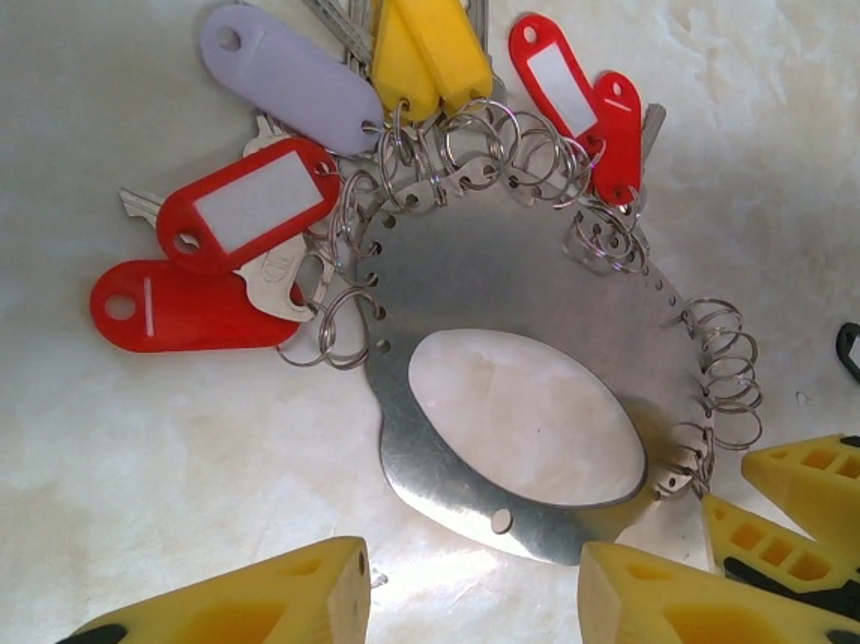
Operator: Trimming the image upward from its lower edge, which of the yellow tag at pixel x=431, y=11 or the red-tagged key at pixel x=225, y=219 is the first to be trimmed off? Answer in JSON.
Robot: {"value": "the red-tagged key"}
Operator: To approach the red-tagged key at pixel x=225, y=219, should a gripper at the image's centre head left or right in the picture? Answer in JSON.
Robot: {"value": "left"}
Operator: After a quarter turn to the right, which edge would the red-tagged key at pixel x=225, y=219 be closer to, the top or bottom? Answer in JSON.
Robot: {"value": "top"}
